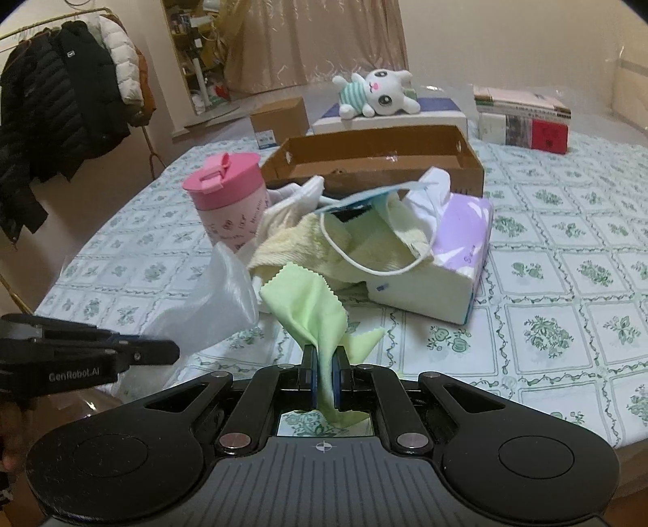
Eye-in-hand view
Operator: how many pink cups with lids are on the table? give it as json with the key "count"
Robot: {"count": 1}
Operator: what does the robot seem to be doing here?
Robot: it seems to be picking up a light green cloth from a cluttered table.
Operator: what is distance between the point at <448, 163> and the yellow towel at pixel <308, 247>
(Unit: millimeters) Leave out the unit.
Robot: 379
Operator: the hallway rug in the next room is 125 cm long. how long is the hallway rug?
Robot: 125 cm long
Operator: How far is the purple tissue pack at pixel <453, 251> from me, looking through this camera in millimeters? Leave out the unit.
Robot: 225
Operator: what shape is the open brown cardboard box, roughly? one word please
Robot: rectangular
